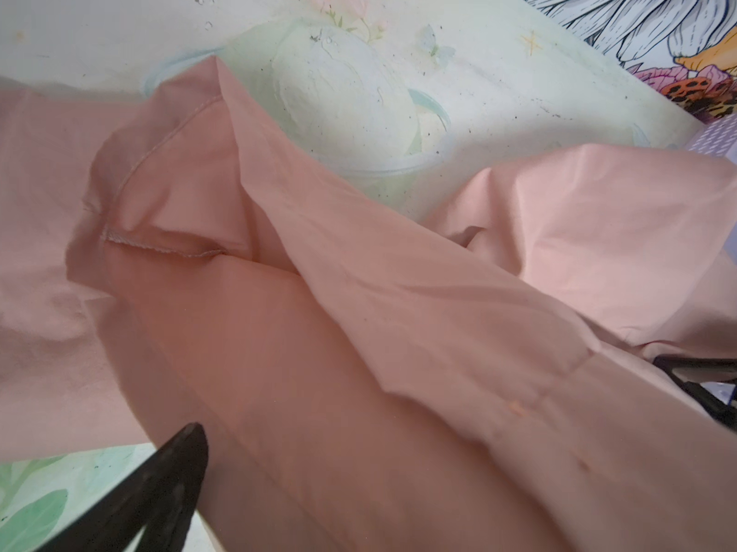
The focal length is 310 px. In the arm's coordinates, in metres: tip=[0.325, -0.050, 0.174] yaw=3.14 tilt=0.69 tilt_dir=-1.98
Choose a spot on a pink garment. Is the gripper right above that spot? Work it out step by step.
Pink garment: pixel (25, 397)
Spot straight below the gripper: (291, 368)
Error right in the picture ≈ -0.143 m
Error up in the picture ≈ -0.002 m
Picture right, in the arm's axes = (cos(yaw), sin(yaw)) = (cos(3.14), sin(3.14)) = (-1.000, 0.002)
Picture up, in the arm's axes = (-sin(yaw), cos(yaw)) = (-0.002, -1.000)
Move = error right * picture right + error up * picture up = -0.143 * (-1.000, 0.002) + (-0.002) * (-0.002, -1.000) = (0.143, 0.002) m
Target = tip + move = (0.325, -0.050) + (0.143, 0.002) = (0.468, -0.048) m
Distance to move = sqrt(0.143^2 + 0.002^2) = 0.143 m
Lined up (within 0.02 m)? 0.143 >= 0.02, so no
